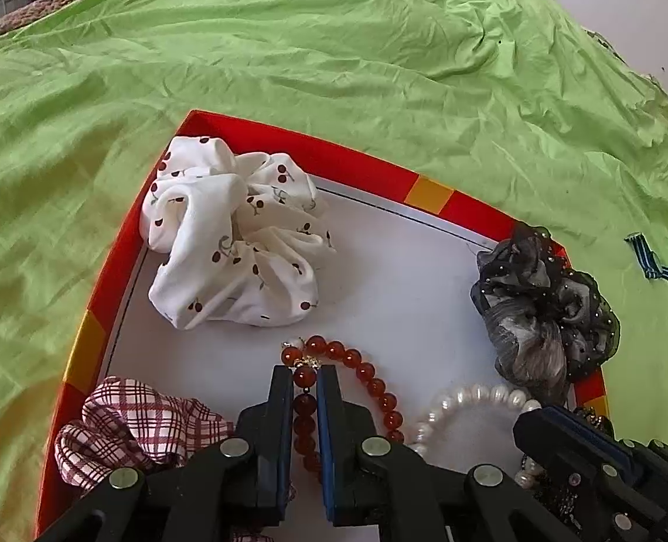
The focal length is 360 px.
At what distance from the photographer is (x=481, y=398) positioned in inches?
6.08

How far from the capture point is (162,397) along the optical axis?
87mm

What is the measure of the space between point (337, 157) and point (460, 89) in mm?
280

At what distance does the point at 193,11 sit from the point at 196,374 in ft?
1.108

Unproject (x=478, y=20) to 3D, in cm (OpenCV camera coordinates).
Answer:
(19.3, -32.5, 35.8)

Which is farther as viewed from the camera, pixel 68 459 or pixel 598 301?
pixel 598 301

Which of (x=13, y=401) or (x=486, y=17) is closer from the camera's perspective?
(x=13, y=401)

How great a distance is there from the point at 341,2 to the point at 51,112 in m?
0.302

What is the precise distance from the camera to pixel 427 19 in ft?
1.095

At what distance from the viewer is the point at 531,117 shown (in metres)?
0.399

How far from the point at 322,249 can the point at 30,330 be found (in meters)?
0.126

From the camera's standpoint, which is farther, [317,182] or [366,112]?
[366,112]

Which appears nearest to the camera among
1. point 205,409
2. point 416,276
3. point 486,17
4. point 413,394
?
point 205,409

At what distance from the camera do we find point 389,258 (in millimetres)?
184

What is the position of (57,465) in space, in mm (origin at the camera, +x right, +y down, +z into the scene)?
(-79, 56, 70)

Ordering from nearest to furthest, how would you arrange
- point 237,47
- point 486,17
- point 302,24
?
point 237,47 < point 302,24 < point 486,17

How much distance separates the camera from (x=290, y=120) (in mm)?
218

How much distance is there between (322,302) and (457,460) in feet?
0.310

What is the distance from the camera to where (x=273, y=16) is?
289mm

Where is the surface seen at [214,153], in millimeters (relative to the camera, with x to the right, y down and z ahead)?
(-43, -44, 123)

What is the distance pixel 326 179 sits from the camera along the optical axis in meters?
0.194

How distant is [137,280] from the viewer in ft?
0.425

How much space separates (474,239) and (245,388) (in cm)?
16.5
